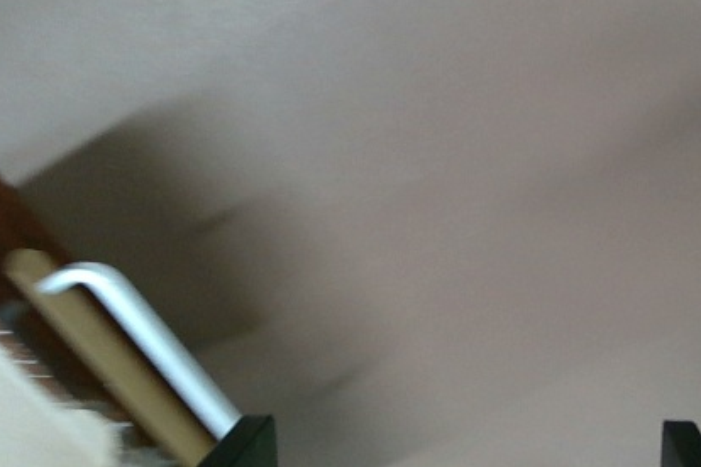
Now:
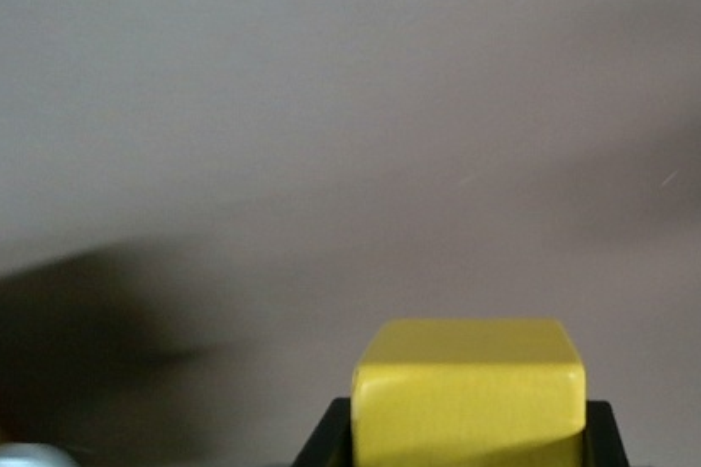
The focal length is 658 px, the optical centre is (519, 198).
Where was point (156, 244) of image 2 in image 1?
[170, 106]
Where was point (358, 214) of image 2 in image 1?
[348, 28]
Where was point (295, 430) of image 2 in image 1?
[340, 273]
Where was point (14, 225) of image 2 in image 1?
[36, 119]
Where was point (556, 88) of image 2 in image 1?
out of view
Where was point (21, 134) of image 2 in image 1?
[22, 22]
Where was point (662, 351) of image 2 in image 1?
[666, 105]
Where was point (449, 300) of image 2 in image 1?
[453, 98]
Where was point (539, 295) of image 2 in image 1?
[536, 72]
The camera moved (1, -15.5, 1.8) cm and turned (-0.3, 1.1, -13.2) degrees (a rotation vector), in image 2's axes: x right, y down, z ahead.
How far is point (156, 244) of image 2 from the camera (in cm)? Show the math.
In image 1: (170, 106)
Lens distortion: small
Corrected for the turn = (170, 106) rotated by (0.3, -1.1, 13.2) degrees = (184, 22)
Parallax in y = 22 - 244 = -222 px
Pixels from centre = 22 - 198 = -176 px
Depth = (focal length × move down - pixels from centre × move ahead) / parallax = (658 × (-15.5) - (-176) × 1.8) / (-222) = (-10199 - (-316.8)) / (-222) = -9882.2 / (-222) = 44.5 cm
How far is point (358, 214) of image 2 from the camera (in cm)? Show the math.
In image 1: (348, 28)
Lens distortion: small
Corrected for the turn = (348, 28) rotated by (0.3, -1.1, 13.2) degrees = (378, -13)
Parallax in y = -13 - 214 = -227 px
Pixels from centre = -13 - 198 = -211 px
Depth = (focal length × move down - pixels from centre × move ahead) / parallax = (658 × (-15.5) - (-211) × 1.8) / (-227) = (-10199 - (-379.8)) / (-227) = -9819.2 / (-227) = 43.3 cm
